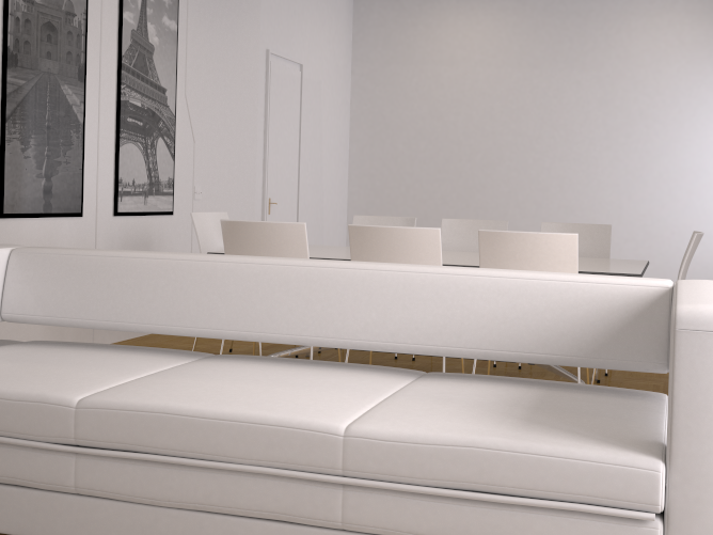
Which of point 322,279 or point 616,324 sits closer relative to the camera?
point 616,324

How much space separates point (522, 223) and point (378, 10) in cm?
310

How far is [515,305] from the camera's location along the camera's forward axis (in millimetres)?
2796

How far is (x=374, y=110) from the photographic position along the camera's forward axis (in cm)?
1133

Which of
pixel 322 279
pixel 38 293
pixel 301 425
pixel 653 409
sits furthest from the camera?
pixel 38 293

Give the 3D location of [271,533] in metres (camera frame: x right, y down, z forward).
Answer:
(-0.21, 0.66, 2.41)

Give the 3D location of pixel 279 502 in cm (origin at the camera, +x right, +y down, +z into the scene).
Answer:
(-19, 58, 238)

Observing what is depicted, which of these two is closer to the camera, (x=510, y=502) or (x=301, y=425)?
(x=510, y=502)

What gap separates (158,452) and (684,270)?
3386 millimetres

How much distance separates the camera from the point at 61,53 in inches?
232

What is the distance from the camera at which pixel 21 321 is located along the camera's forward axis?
336cm

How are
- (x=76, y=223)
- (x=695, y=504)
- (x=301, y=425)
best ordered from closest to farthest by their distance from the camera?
(x=695, y=504) → (x=301, y=425) → (x=76, y=223)

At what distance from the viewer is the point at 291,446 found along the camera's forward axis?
2.35 metres

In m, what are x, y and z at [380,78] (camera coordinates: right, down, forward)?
(0.29, -2.27, 11.28)

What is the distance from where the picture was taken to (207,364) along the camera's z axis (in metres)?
3.03

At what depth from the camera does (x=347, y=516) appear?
2.33m

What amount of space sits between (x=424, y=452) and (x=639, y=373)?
4.07 meters

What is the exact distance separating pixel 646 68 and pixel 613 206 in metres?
1.57

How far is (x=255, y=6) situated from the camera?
8454 mm

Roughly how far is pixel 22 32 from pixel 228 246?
188 centimetres

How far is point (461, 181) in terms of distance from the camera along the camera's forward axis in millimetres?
11033

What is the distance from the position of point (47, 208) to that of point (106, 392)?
3547 millimetres

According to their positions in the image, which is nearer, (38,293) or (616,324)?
(616,324)
